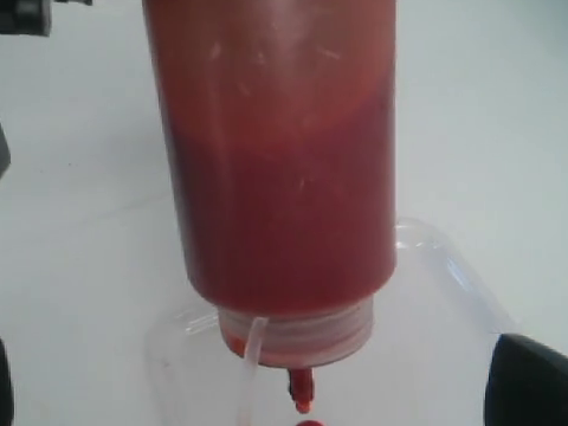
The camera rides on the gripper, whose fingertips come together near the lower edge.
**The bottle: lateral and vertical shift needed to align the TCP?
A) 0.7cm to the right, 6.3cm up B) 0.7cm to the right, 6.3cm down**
A

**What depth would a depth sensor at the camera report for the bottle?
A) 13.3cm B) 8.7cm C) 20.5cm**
A

